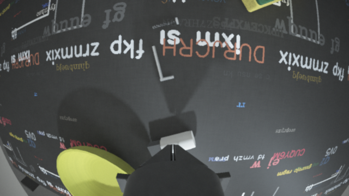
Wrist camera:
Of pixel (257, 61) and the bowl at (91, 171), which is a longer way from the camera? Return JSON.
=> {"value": "bowl at (91, 171)"}
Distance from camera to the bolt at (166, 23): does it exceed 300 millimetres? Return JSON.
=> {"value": false}
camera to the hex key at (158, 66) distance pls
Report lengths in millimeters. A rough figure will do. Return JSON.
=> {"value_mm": 147}
